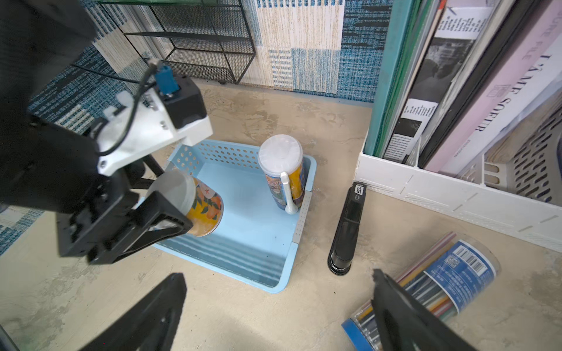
### Is the camera closer to the corner can near (282, 173) than to point (196, 43)?
yes

### What's nearer the camera in this picture, point (450, 20) or point (103, 101)?
point (450, 20)

### Give me the depth of point (454, 304). Answer in inches.
9.2 inches

### What distance is point (509, 242) from the camera at? Answer in inches.
12.1 inches

